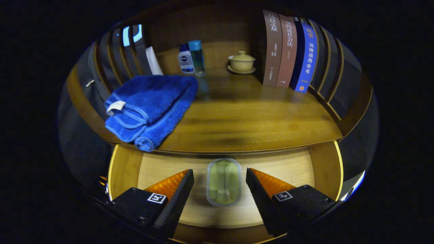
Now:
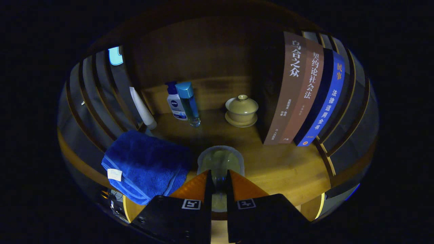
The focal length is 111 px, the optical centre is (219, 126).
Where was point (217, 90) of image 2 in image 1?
[221, 51]
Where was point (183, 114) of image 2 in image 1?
[191, 66]
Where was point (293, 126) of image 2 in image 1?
[286, 69]
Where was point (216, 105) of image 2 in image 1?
[220, 64]
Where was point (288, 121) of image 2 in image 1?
[280, 62]
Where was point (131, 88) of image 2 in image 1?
[147, 49]
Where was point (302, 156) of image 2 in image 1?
[301, 99]
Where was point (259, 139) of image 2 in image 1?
[258, 82]
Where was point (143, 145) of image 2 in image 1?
[154, 79]
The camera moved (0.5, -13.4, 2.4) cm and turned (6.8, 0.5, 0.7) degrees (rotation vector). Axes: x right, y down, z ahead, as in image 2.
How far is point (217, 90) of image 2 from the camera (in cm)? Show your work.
Same point in image 1: (221, 51)
Lens distortion: too large to triangulate
Estimated depth ≈ 29.8 cm
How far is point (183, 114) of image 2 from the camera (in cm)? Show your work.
Same point in image 1: (191, 66)
Lens distortion: too large to triangulate
Estimated depth ≈ 29.7 cm
